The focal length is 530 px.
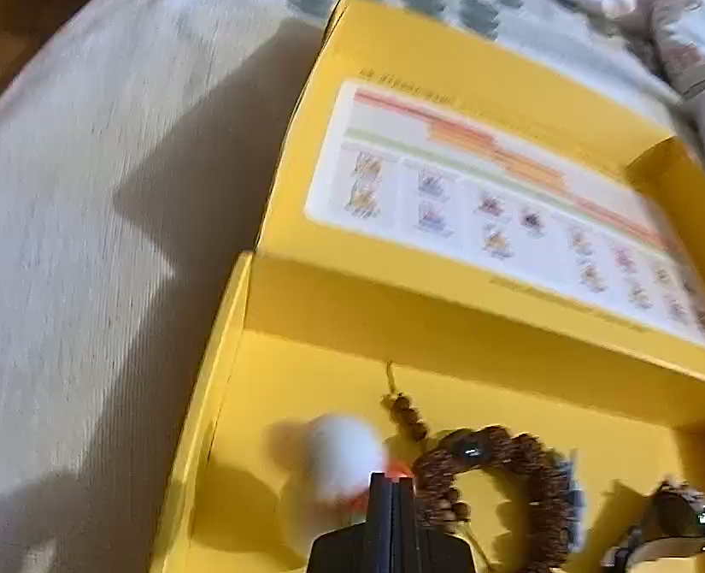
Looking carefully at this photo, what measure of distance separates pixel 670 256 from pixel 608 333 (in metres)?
0.145

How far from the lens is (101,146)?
11.14 inches

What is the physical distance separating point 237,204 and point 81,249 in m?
0.085

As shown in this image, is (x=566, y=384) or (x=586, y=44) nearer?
(x=566, y=384)

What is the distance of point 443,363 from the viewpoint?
263 mm

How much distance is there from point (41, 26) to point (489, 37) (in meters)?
1.076

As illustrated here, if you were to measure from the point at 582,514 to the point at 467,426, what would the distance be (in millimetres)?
74

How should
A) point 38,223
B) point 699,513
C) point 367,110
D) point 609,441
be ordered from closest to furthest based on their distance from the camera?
point 699,513 < point 38,223 < point 609,441 < point 367,110

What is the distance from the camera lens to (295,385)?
24.5cm

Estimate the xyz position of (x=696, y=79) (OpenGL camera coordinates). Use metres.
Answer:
(0.469, 0.310, -0.586)

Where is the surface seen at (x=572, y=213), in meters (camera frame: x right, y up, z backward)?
(0.144, 0.051, -0.327)

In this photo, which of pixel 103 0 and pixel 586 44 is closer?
pixel 103 0

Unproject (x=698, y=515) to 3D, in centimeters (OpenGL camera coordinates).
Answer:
(17.8, -11.3, -21.0)

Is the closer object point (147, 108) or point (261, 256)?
point (261, 256)

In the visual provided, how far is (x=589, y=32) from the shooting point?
63.7 centimetres

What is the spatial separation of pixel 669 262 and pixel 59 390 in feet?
1.263

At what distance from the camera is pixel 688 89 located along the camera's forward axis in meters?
0.600

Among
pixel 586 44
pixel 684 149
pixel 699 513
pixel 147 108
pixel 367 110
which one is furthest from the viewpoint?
pixel 586 44

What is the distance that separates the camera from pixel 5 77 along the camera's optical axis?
2.901 feet

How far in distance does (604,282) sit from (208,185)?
0.750ft

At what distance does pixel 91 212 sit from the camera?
0.254 metres

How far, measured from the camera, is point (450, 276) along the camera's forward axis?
0.241 metres

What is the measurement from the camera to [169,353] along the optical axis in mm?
222
